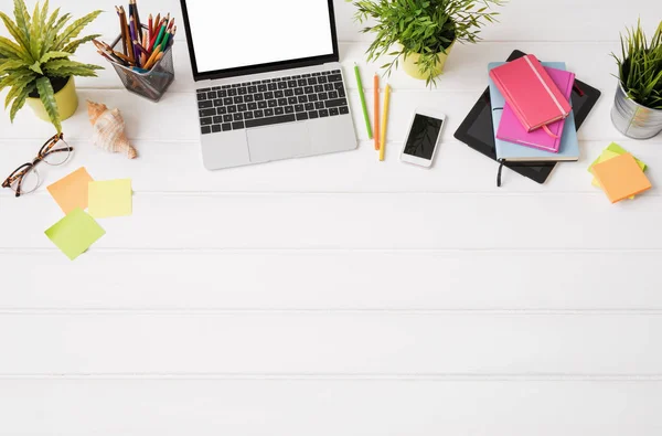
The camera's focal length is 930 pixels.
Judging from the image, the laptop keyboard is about 0.9 ft long.
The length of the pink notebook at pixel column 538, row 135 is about 0.5 ft.
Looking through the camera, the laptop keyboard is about 5.6 ft away.
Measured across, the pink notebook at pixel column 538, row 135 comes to 0.4 ft.
